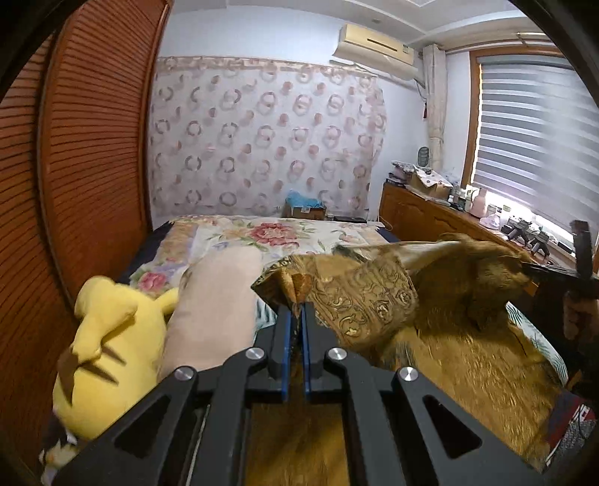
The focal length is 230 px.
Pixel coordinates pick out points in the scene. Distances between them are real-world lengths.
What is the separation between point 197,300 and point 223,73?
2082 millimetres

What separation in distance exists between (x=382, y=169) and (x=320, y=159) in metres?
0.71

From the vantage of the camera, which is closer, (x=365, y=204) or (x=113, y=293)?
(x=113, y=293)

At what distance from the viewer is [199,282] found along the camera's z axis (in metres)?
0.33

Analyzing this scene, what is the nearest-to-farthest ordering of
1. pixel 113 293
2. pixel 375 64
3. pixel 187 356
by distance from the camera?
pixel 187 356 → pixel 113 293 → pixel 375 64

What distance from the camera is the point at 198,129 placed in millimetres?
1700

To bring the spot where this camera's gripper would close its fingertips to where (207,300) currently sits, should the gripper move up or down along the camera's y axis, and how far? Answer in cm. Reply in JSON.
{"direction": "down", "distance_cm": 3.6}

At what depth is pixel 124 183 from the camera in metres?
0.79

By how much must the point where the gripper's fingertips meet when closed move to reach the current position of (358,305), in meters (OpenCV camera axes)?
(0.035, -0.002, -0.004)

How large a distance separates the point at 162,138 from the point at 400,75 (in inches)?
95.16

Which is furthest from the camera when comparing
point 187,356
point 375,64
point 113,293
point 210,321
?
point 375,64

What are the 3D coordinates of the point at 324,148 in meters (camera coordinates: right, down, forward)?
(0.253, -0.940, 2.019)

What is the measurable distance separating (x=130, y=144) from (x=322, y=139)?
1.66 metres

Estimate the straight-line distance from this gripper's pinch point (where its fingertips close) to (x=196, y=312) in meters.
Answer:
0.20

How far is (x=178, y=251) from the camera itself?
91.7 centimetres

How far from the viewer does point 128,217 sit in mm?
858

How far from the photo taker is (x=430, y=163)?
1956 mm

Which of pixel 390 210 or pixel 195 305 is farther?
pixel 390 210

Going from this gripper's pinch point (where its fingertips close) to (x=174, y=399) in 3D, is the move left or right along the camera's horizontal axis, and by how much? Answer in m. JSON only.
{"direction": "left", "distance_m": 0.035}

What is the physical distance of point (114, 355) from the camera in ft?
0.93

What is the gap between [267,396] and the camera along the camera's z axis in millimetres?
62

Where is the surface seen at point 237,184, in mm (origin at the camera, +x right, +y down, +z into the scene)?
(-543, -586, 1998)

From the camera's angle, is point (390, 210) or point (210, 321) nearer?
point (210, 321)

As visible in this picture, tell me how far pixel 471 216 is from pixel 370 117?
132.9 cm

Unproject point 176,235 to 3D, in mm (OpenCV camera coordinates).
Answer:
(-608, -64, 1049)

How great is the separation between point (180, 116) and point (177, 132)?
152 millimetres

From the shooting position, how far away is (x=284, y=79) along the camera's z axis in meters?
1.65
